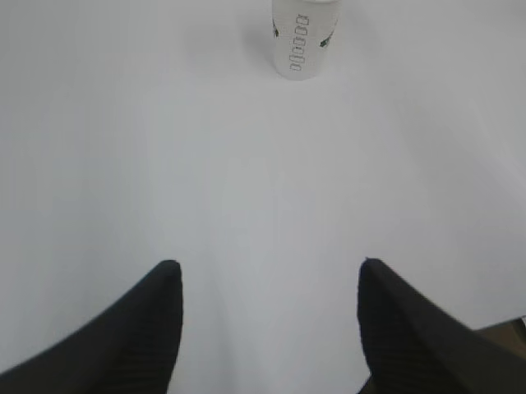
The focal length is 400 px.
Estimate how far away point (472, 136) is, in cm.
44.1
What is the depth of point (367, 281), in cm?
11.3
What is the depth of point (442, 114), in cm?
45.6
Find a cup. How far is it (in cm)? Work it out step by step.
Location: (304, 37)
Endpoints: (274, 40), (330, 40)
Size in the image = 330 - 274 = 56 px
Real size ≈ 6.0 cm
Distance from the camera = focal length × real size / size in the image = 400 × 6.0 / 56 = 42.9 cm
